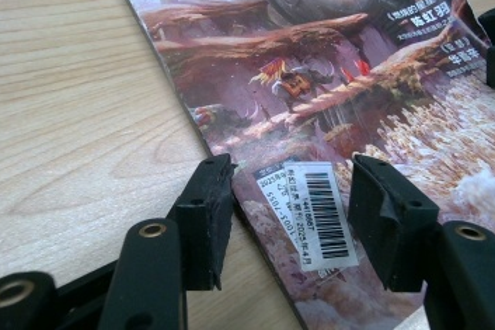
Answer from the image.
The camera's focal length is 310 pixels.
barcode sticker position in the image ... 320,209
